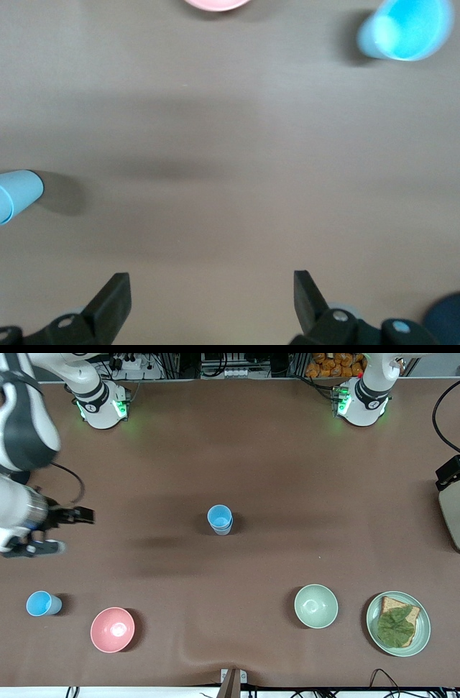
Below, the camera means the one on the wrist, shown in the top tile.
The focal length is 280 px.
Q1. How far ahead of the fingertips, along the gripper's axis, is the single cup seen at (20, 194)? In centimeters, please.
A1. 27.6

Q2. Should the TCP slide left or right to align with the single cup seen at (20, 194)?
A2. left

